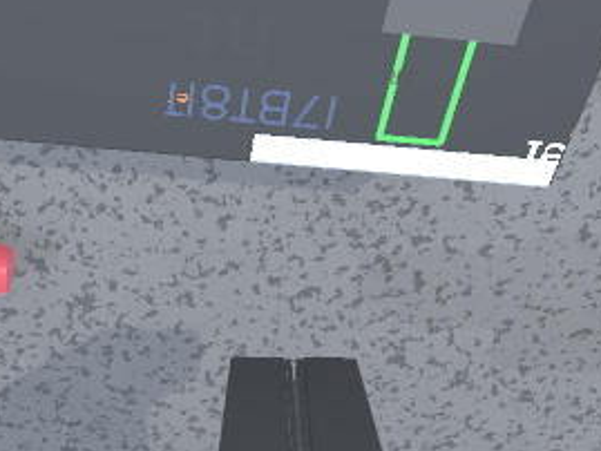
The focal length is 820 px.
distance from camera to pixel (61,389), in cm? 16.1
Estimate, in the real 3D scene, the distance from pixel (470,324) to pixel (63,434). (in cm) 8.6
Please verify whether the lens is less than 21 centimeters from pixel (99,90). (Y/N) Y
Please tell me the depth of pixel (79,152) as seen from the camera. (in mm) 128
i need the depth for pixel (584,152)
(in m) 0.137
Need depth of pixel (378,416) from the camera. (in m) 0.174
